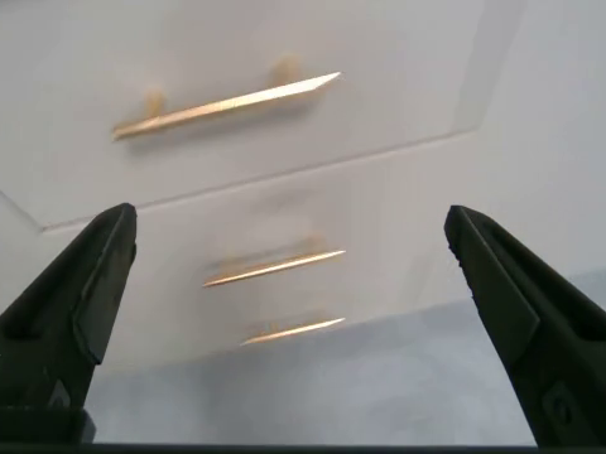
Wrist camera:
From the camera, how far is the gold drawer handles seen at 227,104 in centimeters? 28.4 cm
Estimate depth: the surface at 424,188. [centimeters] 43.3 cm
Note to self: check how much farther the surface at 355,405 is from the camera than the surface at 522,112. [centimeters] 41.9 cm
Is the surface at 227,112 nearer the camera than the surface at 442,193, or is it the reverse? The surface at 227,112
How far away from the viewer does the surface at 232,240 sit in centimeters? 42.9 cm
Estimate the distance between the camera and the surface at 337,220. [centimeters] 44.3 cm
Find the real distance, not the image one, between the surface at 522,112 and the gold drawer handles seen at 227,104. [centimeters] 25.8 cm
